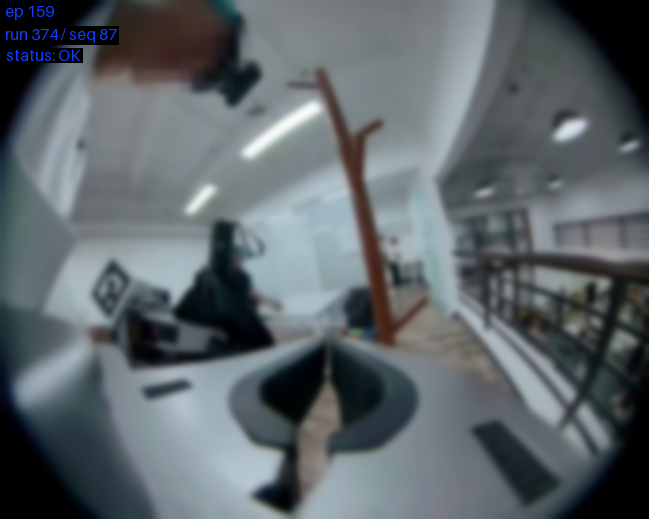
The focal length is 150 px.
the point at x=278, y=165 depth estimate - 279 centimetres
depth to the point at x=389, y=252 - 435 centimetres
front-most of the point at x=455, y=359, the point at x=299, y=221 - the point at x=455, y=359
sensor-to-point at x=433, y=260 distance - 245 centimetres
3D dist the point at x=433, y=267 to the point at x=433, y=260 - 14 centimetres
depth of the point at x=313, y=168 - 268 centimetres
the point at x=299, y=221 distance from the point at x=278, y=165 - 131 centimetres
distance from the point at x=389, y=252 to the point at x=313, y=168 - 308 centimetres
